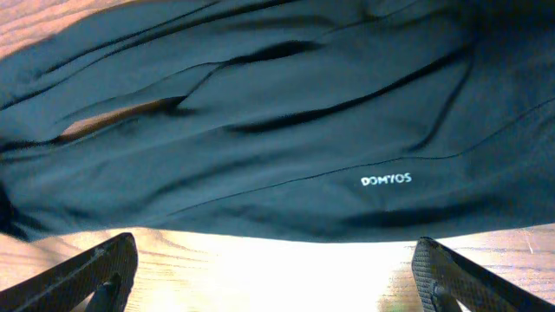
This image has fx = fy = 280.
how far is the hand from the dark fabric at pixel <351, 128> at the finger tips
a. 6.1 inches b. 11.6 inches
a. 6.1 inches
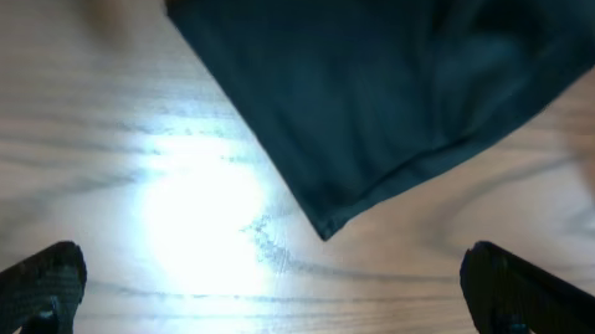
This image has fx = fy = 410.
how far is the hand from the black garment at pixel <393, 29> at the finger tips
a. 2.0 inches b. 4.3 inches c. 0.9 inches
b. 4.3 inches
